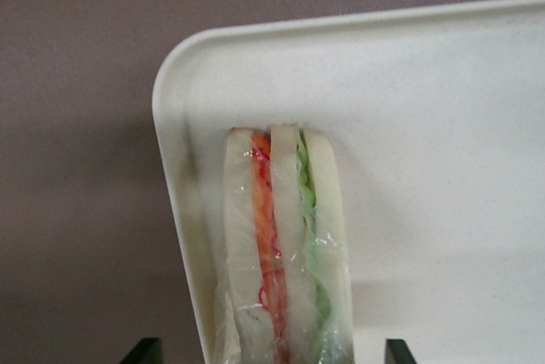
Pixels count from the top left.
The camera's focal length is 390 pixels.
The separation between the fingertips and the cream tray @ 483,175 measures 0.129 m.
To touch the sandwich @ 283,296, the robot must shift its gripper 0.004 m right, 0.027 m up and 0.013 m back.
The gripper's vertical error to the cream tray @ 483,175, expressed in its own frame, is 0.069 m up.
